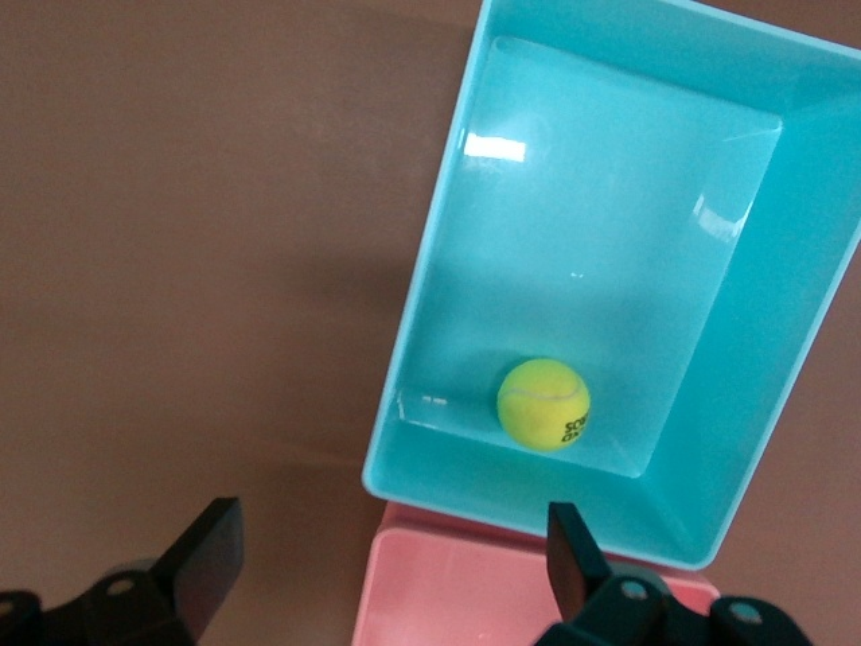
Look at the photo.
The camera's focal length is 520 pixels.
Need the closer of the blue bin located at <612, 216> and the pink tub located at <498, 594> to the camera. the blue bin
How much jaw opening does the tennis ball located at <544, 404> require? 6.7 cm
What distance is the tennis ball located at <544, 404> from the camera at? 36.1 cm
